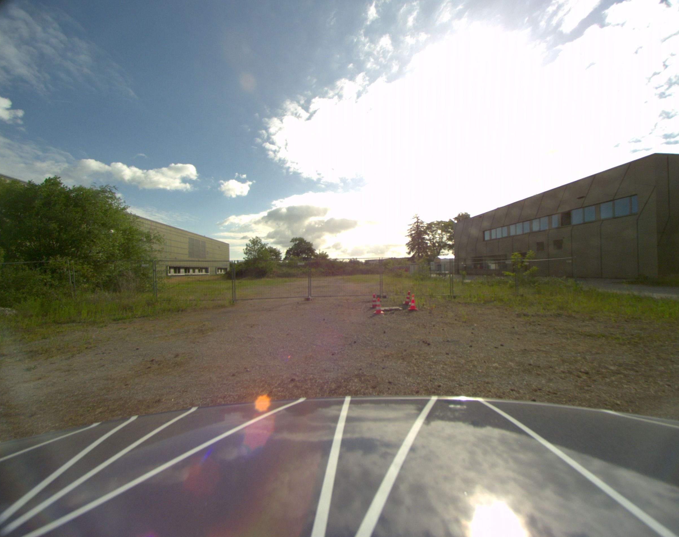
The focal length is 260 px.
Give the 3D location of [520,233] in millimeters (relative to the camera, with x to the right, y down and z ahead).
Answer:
(25297, -4887, 34733)

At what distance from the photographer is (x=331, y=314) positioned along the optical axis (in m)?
9.23

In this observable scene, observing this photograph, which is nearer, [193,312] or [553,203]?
[193,312]

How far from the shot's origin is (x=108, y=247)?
14811mm

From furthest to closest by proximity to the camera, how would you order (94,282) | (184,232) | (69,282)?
(184,232) → (94,282) → (69,282)

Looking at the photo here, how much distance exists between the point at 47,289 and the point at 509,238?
4315 cm

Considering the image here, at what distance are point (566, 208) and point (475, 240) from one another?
16.2 m

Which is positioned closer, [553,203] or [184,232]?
[553,203]

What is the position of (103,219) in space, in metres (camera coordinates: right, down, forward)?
(-12.44, -2.60, 14.00)

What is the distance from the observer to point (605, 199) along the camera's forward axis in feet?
74.4

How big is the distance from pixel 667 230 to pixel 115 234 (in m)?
38.2

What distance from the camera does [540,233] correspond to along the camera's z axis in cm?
2975

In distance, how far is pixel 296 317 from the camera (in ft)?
29.1

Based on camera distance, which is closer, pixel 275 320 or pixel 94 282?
pixel 275 320

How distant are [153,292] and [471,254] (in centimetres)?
4419

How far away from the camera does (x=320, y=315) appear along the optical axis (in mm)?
9075

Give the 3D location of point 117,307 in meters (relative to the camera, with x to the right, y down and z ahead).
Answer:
(-8.53, 1.51, 10.22)

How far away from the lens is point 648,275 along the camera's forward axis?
1965 cm

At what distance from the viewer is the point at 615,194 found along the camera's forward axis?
21.8 meters

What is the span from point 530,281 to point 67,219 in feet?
85.0

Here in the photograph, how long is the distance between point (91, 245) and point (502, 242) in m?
42.8

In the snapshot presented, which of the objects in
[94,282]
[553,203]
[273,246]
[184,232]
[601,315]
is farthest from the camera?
[273,246]

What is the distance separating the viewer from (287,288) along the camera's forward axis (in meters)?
20.4
